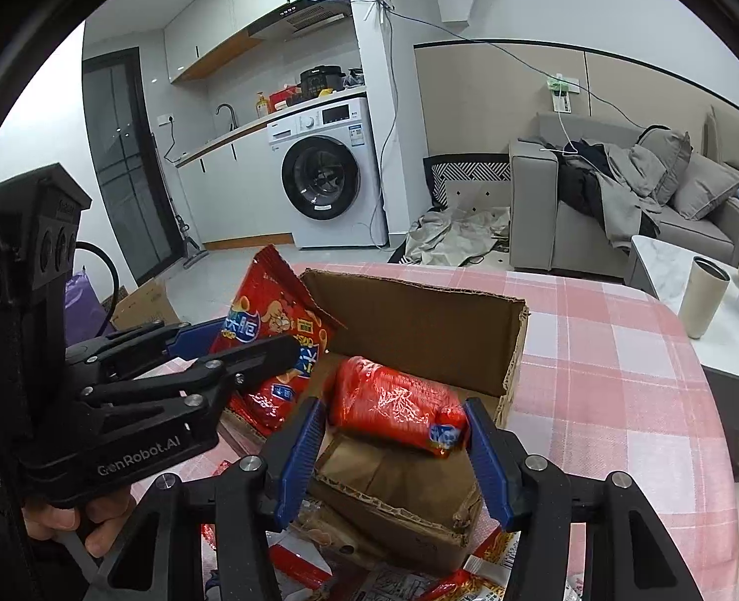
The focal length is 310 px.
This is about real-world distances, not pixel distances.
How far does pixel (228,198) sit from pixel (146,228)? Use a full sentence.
The real-world distance between pixel (146,228) and pixel (228,198) is approximately 0.79 meters.
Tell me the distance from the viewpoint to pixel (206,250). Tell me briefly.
Pixel (206,250) lies at roughly 2.54 meters from the camera.
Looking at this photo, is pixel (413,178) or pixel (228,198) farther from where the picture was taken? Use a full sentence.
Looking at pixel (413,178) and pixel (228,198), the one further back is pixel (228,198).
